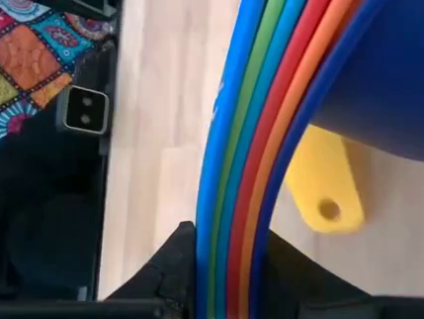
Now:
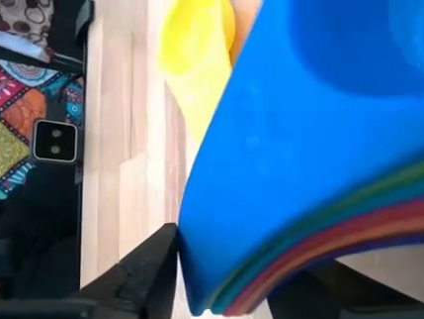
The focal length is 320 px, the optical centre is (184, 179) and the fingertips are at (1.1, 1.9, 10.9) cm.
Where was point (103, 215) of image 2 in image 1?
[135, 198]
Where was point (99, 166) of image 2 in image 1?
[132, 144]
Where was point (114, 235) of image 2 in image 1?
[148, 222]
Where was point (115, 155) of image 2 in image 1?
[155, 136]
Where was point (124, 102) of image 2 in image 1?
[171, 84]
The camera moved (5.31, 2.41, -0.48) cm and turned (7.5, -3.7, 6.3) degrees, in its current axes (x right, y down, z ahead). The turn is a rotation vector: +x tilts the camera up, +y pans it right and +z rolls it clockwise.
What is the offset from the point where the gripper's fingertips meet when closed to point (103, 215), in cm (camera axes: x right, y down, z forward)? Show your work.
In image 1: (135, 198)
Lens distortion: small
Without the rotation = (135, 198) rotated by (-7.5, 3.7, -6.3) degrees = (160, 244)
Shift in x = 160 - 103 = 57 px
Pixels from centre = 160 - 184 = -24 px
Depth = (focal length * move right - pixels from centre * move ahead) / shift = (320 * 5.31 - (-24) * (-0.48)) / 57 = (1699.2 - 11.52) / 57 = 1687.68 / 57 = 29.6 cm
Right of the camera = (x - centre x) * depth / focal length = (103 - 184) * 29.6 / 320 = -7.5 cm
Down from the camera = (y - centre y) * depth / focal length = (215 - 179) * 29.6 / 320 = 3.3 cm
Offset = (right, down, depth) - fingertips = (-7.5, 3.3, 29.6) - (1.1, 1.9, 10.9) = (-8.6, 1.4, 18.7) cm
Between the fingers? no
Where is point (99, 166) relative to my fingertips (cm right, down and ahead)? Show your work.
In image 1: (132, 144)
Lens distortion: small
Without the rotation = (132, 144) rotated by (-7.5, 3.7, -6.3) degrees = (152, 191)
Shift in x = 152 - 99 = 53 px
Pixels from centre = 152 - 184 = -32 px
Depth = (focal length * move right - pixels from centre * move ahead) / shift = (320 * 5.31 - (-32) * (-0.48)) / 53 = (1699.2 - 15.36) / 53 = 1683.84 / 53 = 31.8 cm
Right of the camera = (x - centre x) * depth / focal length = (99 - 184) * 31.8 / 320 = -8.4 cm
Down from the camera = (y - centre y) * depth / focal length = (166 - 179) * 31.8 / 320 = -1.3 cm
Offset = (right, down, depth) - fingertips = (-8.4, -1.3, 31.8) - (1.1, 1.9, 10.9) = (-9.5, -3.2, 20.9) cm
Between the fingers? no
